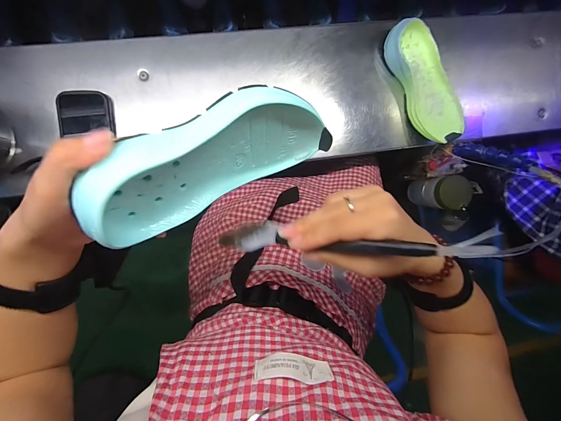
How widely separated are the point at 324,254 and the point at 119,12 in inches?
23.78

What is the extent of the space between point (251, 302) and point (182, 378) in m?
0.15

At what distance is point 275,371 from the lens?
0.22 meters

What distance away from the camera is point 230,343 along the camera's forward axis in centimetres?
26.2

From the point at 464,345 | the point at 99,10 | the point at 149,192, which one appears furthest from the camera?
the point at 99,10

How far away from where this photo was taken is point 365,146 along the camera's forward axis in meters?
0.53

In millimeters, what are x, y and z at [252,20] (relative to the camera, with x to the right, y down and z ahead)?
(-61, -422, 605)

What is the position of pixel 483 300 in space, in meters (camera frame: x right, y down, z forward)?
(0.228, 0.101, 0.306)

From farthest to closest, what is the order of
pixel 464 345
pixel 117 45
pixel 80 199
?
pixel 117 45 > pixel 464 345 > pixel 80 199

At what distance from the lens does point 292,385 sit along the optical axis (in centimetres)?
21.9

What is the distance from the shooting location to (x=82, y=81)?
1.477 feet

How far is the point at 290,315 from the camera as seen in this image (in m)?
0.35

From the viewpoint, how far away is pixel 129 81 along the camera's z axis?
0.46m

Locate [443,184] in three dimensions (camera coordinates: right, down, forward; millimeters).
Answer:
(349, -55, 585)

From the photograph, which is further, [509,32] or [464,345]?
[509,32]

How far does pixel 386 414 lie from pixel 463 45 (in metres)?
0.69

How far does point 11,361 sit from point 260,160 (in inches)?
11.83

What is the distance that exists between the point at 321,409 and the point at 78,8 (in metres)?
0.72

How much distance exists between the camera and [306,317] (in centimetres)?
36.1

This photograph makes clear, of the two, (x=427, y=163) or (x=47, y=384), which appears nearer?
(x=47, y=384)

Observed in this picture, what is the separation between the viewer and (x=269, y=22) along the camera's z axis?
0.52 m

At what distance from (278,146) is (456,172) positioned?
21.19 inches

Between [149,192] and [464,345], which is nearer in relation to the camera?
[149,192]
